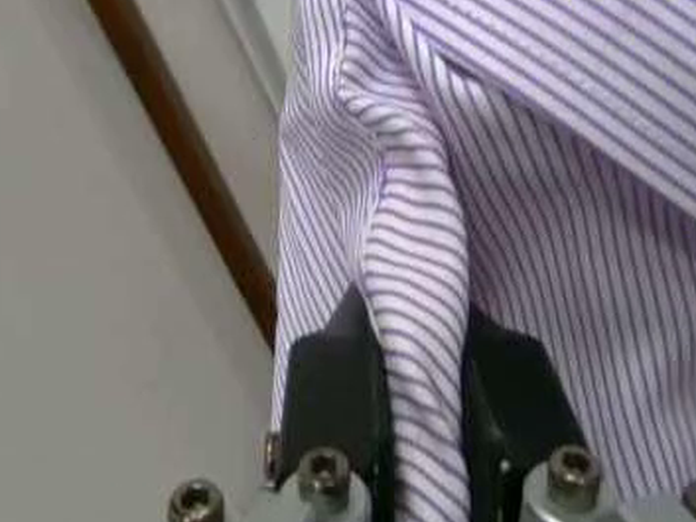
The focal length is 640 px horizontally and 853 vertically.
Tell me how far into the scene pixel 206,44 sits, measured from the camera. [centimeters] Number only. 115.3
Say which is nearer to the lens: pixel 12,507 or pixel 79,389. pixel 12,507
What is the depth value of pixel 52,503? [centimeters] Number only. 64.8
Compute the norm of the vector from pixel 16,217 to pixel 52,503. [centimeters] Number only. 24.0
